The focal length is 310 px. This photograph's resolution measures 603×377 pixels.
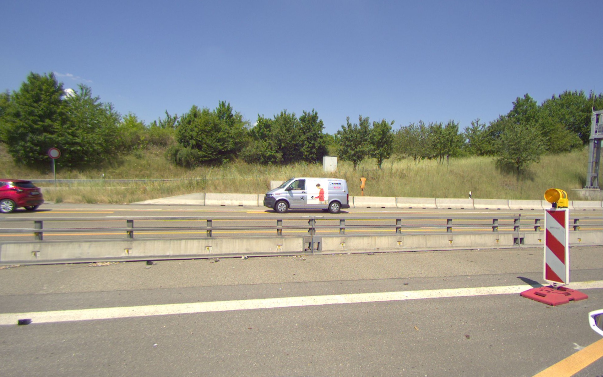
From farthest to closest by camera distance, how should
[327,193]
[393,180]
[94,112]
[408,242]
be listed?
[94,112] > [393,180] > [327,193] > [408,242]

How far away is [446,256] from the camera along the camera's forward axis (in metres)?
6.93

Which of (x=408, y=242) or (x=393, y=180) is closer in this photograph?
(x=408, y=242)

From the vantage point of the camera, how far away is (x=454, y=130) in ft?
129

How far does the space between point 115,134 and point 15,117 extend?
8.45 m

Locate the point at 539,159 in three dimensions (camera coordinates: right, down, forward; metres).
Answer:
(29.01, -3.67, 38.06)

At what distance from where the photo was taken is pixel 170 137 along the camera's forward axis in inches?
1612

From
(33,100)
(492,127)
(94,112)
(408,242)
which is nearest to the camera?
(408,242)

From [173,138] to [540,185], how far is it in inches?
1623

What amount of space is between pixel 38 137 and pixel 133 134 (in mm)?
9299

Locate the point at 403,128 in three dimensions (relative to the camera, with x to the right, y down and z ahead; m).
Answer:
(11.34, -6.84, 35.19)

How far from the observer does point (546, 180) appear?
33.1 m

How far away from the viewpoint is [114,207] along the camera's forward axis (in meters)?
17.2

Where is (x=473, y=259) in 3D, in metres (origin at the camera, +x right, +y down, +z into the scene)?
(3.69, 1.43, 6.71)

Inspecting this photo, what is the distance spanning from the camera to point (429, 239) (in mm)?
7826

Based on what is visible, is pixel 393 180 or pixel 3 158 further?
pixel 3 158

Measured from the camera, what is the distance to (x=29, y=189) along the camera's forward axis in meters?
13.5

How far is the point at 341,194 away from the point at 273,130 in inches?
1090

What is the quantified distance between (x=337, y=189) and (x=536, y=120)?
38.2 metres

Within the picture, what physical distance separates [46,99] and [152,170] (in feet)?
38.6

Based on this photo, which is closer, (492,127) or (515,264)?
(515,264)

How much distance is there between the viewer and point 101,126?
32.7 metres

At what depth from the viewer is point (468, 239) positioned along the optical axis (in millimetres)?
8152
